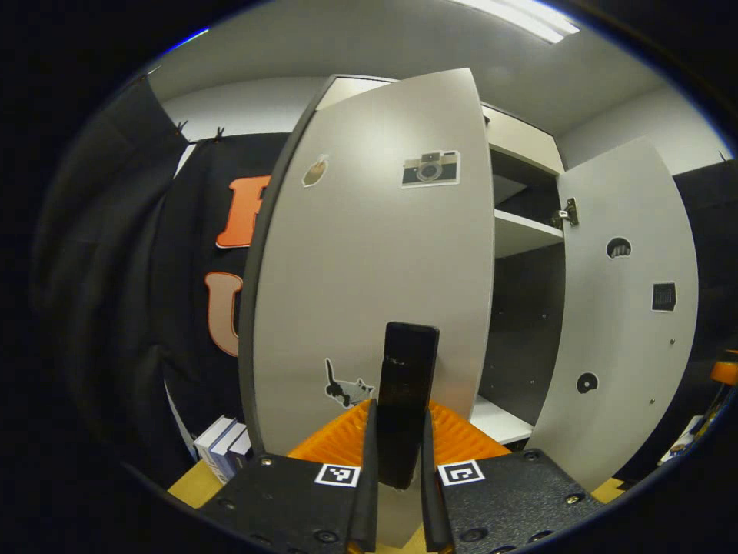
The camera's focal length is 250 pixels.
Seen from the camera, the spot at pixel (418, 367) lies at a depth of 13.0 cm.
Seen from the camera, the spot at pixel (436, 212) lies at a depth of 17.5 cm.
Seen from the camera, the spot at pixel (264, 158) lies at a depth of 74.8 cm.
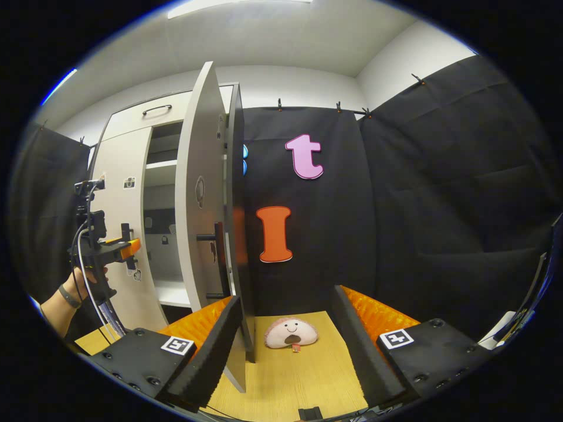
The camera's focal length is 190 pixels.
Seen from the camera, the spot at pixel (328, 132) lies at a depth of 104.7 cm.
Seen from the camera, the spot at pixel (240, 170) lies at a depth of 65.7 cm.
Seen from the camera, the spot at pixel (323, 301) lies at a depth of 96.3 cm.
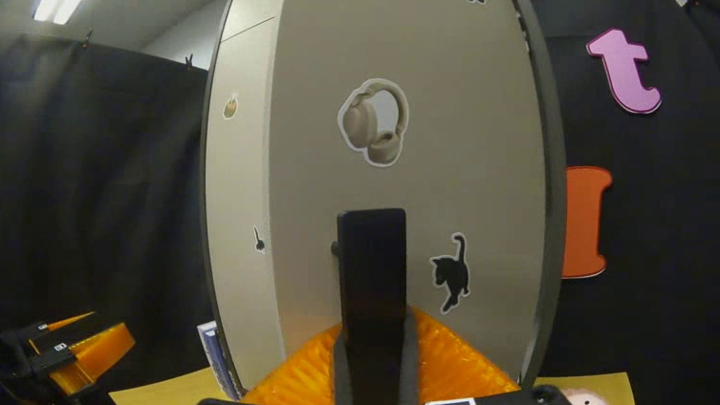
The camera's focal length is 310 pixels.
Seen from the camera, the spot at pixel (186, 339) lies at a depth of 108.8 cm.
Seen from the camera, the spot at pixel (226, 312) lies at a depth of 50.0 cm.
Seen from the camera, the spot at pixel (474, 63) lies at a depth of 20.1 cm.
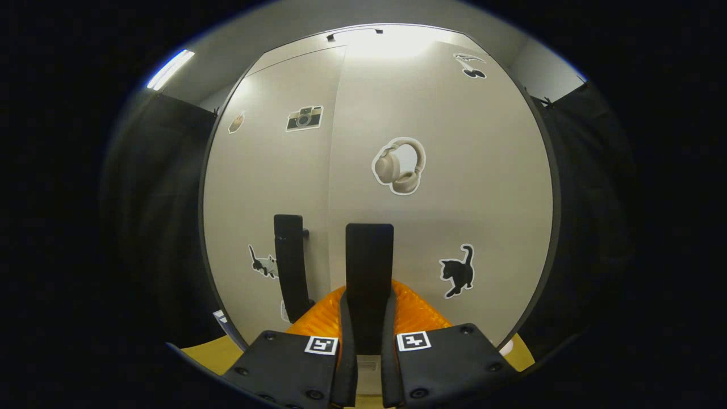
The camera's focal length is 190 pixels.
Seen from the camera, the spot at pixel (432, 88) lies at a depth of 15.1 cm.
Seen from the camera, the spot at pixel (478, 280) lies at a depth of 14.0 cm.
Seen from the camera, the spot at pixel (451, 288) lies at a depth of 14.3 cm.
